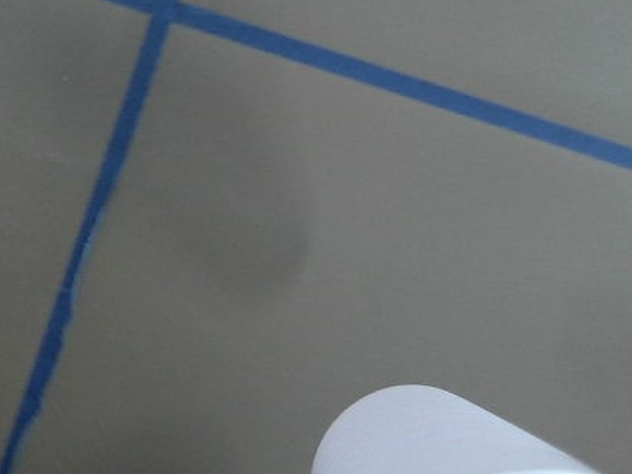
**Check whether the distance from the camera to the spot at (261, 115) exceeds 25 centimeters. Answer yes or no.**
Yes.

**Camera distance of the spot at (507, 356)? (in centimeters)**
32.9

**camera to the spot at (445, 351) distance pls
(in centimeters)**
32.6

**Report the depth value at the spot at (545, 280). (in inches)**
13.0

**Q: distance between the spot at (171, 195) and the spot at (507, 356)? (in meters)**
0.174

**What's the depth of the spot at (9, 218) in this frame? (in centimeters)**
30.4

